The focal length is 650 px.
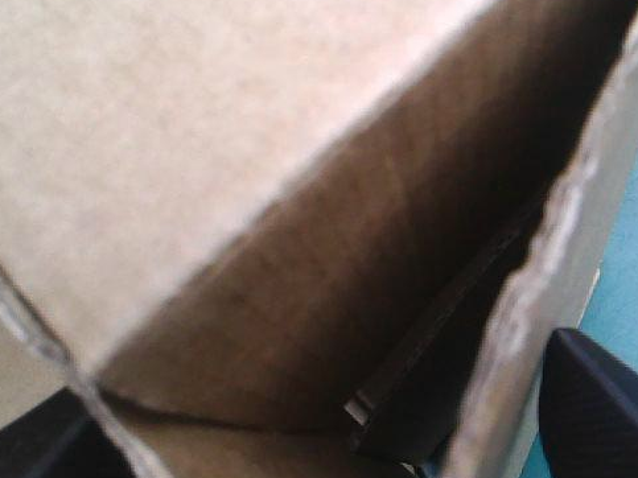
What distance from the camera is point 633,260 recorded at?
22.7 cm

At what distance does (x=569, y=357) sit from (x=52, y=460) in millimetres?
77

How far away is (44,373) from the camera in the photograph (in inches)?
11.89

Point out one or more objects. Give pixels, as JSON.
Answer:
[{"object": "cover", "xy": [583, 223]}]

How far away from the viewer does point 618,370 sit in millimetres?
100

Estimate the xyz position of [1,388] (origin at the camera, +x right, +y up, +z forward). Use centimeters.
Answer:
(-14.2, -6.7, 30.7)

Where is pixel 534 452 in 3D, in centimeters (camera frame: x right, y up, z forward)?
(7.3, -7.3, 22.5)

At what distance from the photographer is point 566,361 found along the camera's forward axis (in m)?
0.107

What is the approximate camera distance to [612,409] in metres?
0.092

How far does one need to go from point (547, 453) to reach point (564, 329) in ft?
0.074

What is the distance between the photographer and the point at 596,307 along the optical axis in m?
0.227

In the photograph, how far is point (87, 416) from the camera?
9.0 centimetres

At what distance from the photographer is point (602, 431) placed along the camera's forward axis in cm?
9.5
